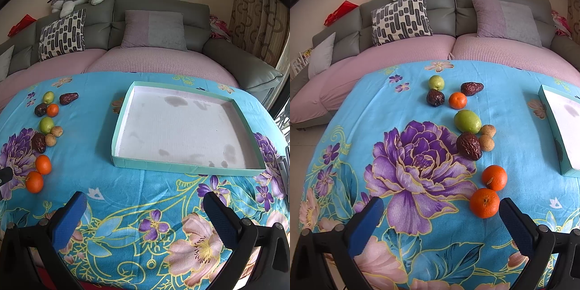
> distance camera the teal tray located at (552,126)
0.21 m
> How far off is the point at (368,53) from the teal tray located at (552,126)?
0.95 m
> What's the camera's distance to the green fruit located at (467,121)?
0.22 m
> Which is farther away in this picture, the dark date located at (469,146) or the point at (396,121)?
the point at (396,121)
